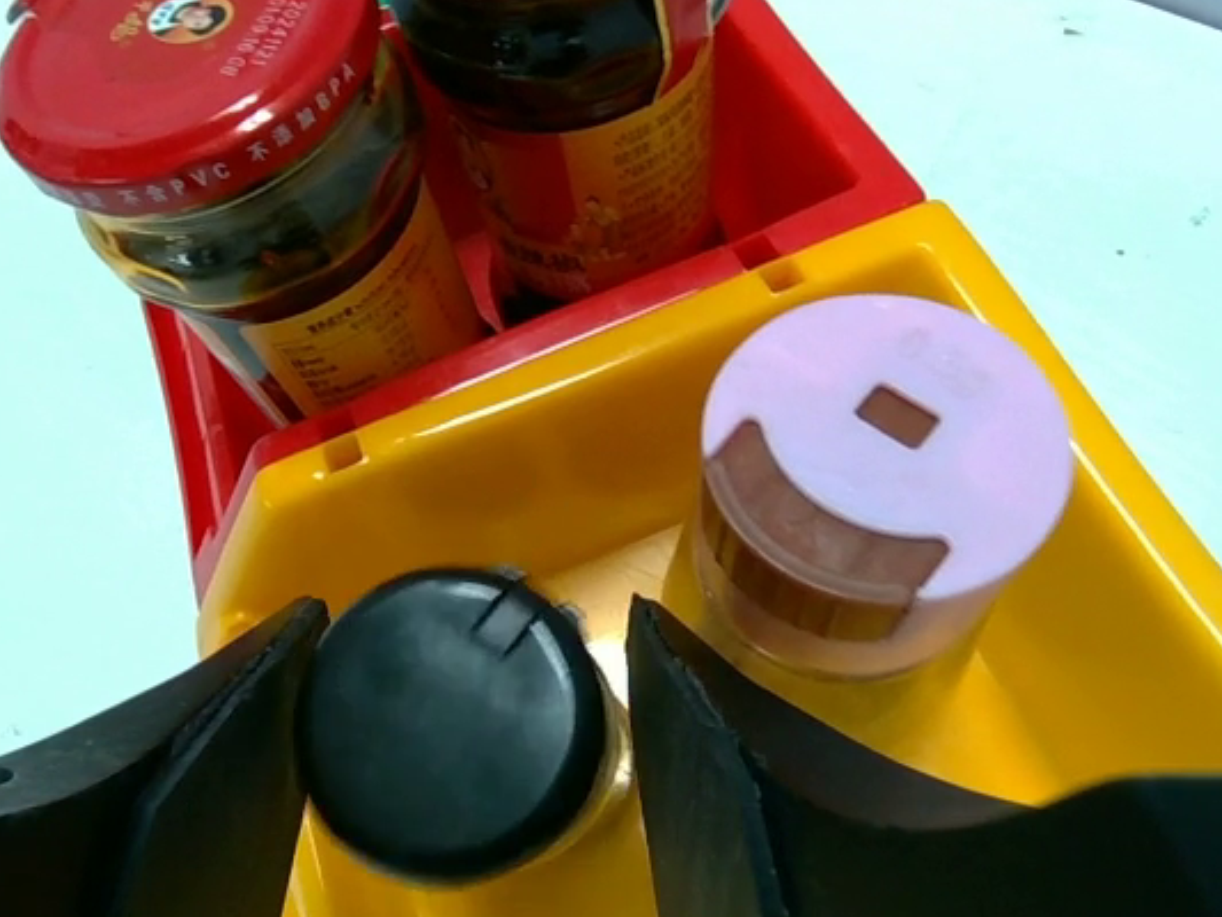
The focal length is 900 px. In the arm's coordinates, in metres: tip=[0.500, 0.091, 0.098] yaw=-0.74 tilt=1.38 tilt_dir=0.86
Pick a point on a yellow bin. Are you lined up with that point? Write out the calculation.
Yellow bin: pixel (537, 404)
Where the gripper would land, going straight down: (476, 620)
Offset right in the image ~ 0.011 m
Offset up in the image ~ 0.041 m
Image right, in the arm's axes = (cos(yaw), sin(yaw)) = (cos(-0.74), sin(-0.74)) = (0.738, -0.674)
Image up, in the arm's axes = (-sin(yaw), cos(yaw)) = (0.674, 0.738)
Move = offset right * image right + offset up * image up = 0.011 * (0.738, -0.674) + 0.041 * (0.674, 0.738) = (0.036, 0.023) m
Target = tip + move = (0.500, 0.091) + (0.036, 0.023) = (0.536, 0.114) m
Distance to move = sqrt(0.036**2 + 0.023**2) = 0.043 m
Lined up (within 0.02 m)? 0.043 >= 0.02, so no
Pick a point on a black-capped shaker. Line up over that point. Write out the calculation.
Black-capped shaker: pixel (452, 725)
Where the gripper would land, going straight down: (476, 620)
Offset right in the image ~ 0.004 m
Offset up in the image ~ -0.026 m
Image right, in the arm's axes = (cos(yaw), sin(yaw)) = (cos(-0.74), sin(-0.74)) = (0.738, -0.674)
Image up, in the arm's axes = (-sin(yaw), cos(yaw)) = (0.674, 0.738)
Move = offset right * image right + offset up * image up = 0.004 * (0.738, -0.674) + (-0.026) * (0.674, 0.738) = (-0.015, -0.022) m
Target = tip + move = (0.500, 0.091) + (-0.015, -0.022) = (0.485, 0.069) m
Distance to move = sqrt((-0.015)**2 + (-0.022)**2) = 0.027 m
Lined up before moving (within 0.02 m)? 0.027 >= 0.02, so no
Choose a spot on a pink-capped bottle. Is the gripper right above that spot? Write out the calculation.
Pink-capped bottle: pixel (883, 450)
Where the gripper would land, going straight down: (476, 620)
Offset right in the image ~ 0.060 m
Offset up in the image ~ 0.006 m
Image right, in the arm's axes = (cos(yaw), sin(yaw)) = (cos(-0.74), sin(-0.74)) = (0.738, -0.674)
Image up, in the arm's axes = (-sin(yaw), cos(yaw)) = (0.674, 0.738)
Move = offset right * image right + offset up * image up = 0.060 * (0.738, -0.674) + 0.006 * (0.674, 0.738) = (0.048, -0.036) m
Target = tip + move = (0.500, 0.091) + (0.048, -0.036) = (0.548, 0.055) m
Distance to move = sqrt(0.048**2 + (-0.036)**2) = 0.060 m
Lined up (within 0.02 m)? 0.060 >= 0.02, so no
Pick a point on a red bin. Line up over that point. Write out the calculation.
Red bin: pixel (812, 140)
Where the gripper would land, going straight down: (476, 620)
Offset right in the image ~ 0.070 m
Offset up in the image ~ 0.102 m
Image right, in the arm's axes = (cos(yaw), sin(yaw)) = (cos(-0.74), sin(-0.74)) = (0.738, -0.674)
Image up, in the arm's axes = (-sin(yaw), cos(yaw)) = (0.674, 0.738)
Move = offset right * image right + offset up * image up = 0.070 * (0.738, -0.674) + 0.102 * (0.674, 0.738) = (0.120, 0.028) m
Target = tip + move = (0.500, 0.091) + (0.120, 0.028) = (0.620, 0.119) m
Distance to move = sqrt(0.120**2 + 0.028**2) = 0.123 m
Lined up before moving (within 0.02 m)? 0.123 >= 0.02, so no
